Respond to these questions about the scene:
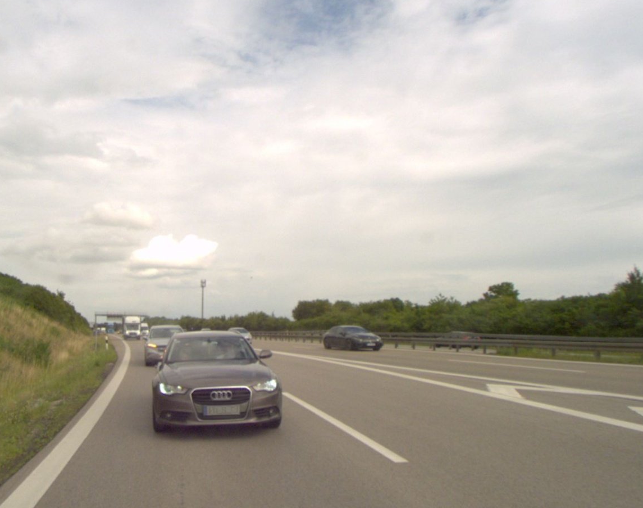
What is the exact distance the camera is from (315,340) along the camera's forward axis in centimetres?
3522

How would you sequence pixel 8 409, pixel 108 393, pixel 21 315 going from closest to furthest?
pixel 8 409 < pixel 108 393 < pixel 21 315

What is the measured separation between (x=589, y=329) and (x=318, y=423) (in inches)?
1630

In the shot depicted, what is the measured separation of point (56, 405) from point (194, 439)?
5.30m

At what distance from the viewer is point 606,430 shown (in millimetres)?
8434

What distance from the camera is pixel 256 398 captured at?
270 inches

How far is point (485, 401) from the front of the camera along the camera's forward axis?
439 inches

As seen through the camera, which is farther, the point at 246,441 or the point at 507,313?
the point at 507,313

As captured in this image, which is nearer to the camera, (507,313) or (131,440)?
(131,440)

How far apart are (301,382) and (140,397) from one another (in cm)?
491

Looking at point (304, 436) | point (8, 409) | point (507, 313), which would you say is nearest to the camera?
point (304, 436)

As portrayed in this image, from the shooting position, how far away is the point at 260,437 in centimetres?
724

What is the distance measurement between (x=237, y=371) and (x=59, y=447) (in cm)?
279

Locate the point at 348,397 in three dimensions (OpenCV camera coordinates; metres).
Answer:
(0.50, 3.21, 11.62)

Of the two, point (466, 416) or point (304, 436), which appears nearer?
point (304, 436)

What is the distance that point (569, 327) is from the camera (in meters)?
47.4

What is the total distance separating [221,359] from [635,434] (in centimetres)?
627

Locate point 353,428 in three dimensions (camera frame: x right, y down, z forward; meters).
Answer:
(0.43, 2.75, 8.13)

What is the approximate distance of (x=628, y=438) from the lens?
7.89 m

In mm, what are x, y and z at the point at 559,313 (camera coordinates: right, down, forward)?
(19147, 5507, 49510)

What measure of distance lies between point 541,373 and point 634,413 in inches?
295

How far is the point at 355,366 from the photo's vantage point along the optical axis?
1954cm

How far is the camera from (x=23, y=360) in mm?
19897
